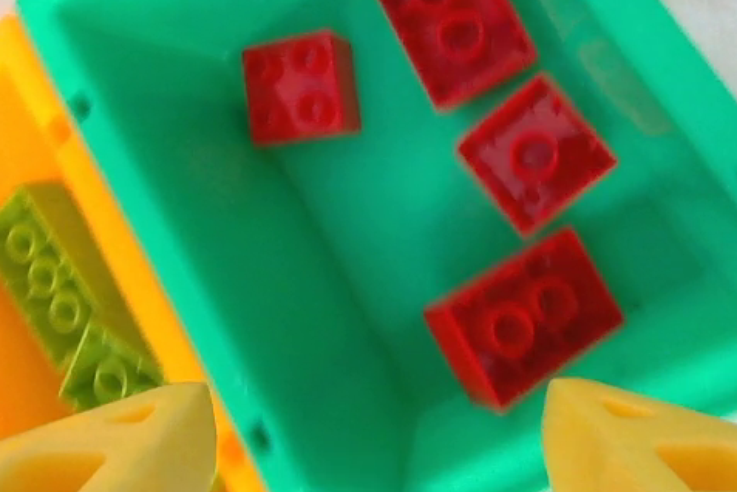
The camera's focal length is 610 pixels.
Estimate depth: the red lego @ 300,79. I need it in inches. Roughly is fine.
7 inches
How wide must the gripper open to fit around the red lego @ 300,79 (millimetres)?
35 millimetres
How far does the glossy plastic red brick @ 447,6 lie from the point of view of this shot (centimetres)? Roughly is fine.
17 centimetres
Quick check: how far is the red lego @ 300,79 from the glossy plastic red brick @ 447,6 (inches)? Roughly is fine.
2 inches
